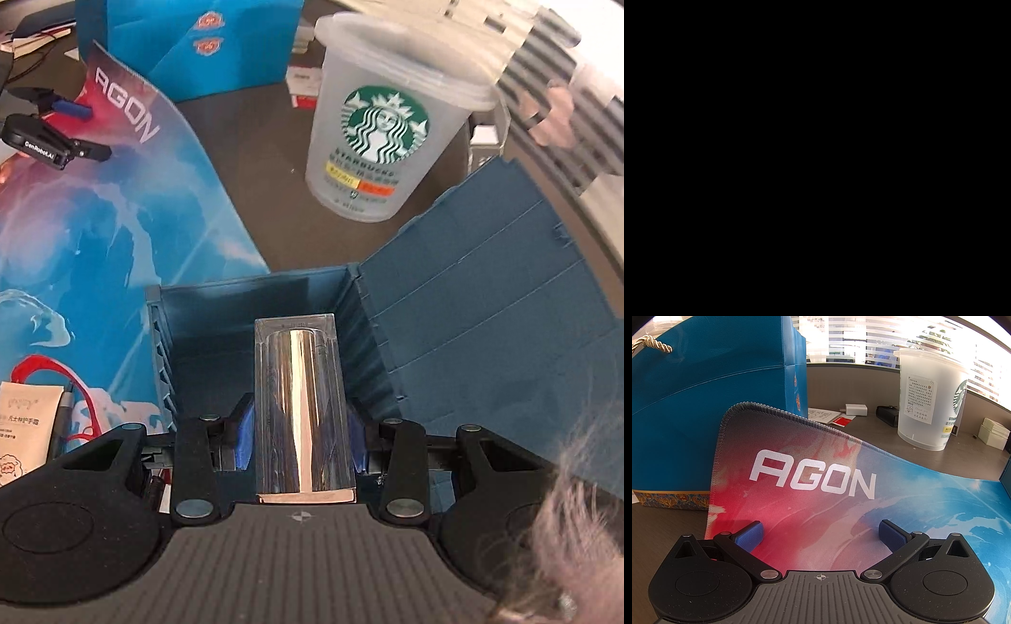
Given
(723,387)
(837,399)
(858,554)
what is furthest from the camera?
(837,399)

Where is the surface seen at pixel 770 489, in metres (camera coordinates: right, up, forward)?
(-0.043, -0.011, 0.145)

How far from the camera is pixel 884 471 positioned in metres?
0.195

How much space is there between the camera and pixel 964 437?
0.360m

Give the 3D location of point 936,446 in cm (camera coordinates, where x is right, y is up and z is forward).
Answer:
(22.5, 5.9, 28.4)

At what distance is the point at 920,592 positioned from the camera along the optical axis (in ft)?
0.136

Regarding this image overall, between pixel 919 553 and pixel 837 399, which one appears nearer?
pixel 919 553

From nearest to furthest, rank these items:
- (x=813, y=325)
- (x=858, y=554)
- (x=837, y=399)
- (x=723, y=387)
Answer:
(x=723, y=387) < (x=858, y=554) < (x=837, y=399) < (x=813, y=325)

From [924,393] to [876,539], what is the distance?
248mm

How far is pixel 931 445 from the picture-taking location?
283 mm

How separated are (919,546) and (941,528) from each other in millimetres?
110

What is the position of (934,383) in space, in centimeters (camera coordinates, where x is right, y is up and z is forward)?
(18.3, 15.2, 21.1)

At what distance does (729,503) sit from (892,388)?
45.4cm

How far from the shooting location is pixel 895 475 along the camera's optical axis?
19.7cm

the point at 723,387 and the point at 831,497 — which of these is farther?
the point at 831,497

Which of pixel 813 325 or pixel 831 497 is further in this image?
pixel 813 325

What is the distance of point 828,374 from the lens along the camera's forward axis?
0.414 metres

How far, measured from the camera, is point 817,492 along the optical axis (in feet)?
0.552

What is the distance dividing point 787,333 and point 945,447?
36.9 cm

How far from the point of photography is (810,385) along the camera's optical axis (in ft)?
1.456

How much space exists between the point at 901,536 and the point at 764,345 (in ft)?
0.504

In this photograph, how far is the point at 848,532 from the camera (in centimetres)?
15.6

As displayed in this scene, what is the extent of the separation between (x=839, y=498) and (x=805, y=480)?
4.4 cm
